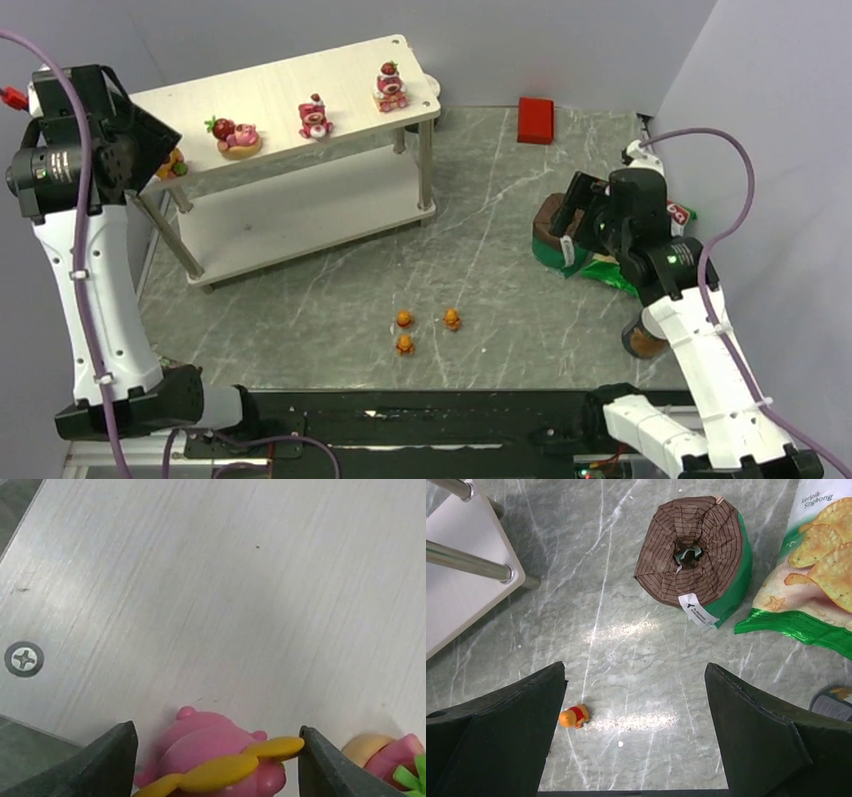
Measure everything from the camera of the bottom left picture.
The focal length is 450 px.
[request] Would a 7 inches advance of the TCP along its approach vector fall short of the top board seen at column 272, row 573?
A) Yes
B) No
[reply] B
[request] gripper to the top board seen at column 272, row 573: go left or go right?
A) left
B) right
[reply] B
